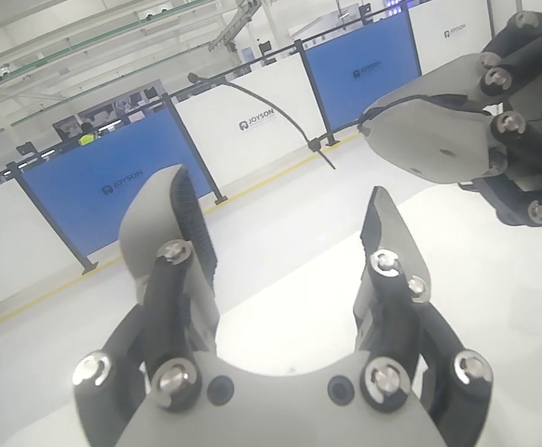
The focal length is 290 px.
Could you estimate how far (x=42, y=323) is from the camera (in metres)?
2.419

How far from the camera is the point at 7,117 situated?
4.044 m

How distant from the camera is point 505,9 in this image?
298.5 cm

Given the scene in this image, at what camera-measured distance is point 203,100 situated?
275.8 cm

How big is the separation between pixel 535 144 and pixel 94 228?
338.8cm

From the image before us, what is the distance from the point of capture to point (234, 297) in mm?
1742

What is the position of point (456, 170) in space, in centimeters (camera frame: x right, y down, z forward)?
(7.1, -2.0, 10.2)

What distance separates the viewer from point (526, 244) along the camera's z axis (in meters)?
0.403

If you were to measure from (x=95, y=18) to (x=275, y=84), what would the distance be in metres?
3.563

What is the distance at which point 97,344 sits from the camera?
1.888 metres

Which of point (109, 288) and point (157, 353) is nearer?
point (157, 353)

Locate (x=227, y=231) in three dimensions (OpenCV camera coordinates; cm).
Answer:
(-37.8, 6.4, 252.7)

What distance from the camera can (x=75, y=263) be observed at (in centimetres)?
300.1

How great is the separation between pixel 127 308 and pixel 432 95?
7.829ft

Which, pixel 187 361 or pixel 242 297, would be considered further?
pixel 242 297

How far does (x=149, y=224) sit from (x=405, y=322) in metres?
0.084

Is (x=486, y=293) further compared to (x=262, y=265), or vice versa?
(x=262, y=265)

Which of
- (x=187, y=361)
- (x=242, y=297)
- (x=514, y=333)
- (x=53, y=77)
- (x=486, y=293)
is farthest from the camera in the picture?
(x=53, y=77)

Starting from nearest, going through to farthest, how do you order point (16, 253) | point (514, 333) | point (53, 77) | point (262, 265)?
point (514, 333) → point (262, 265) → point (16, 253) → point (53, 77)

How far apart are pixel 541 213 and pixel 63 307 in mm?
3153

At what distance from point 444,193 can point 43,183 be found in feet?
10.497

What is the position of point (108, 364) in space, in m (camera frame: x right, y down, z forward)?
(-0.040, 0.035, 0.074)

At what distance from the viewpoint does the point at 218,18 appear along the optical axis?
15.868ft
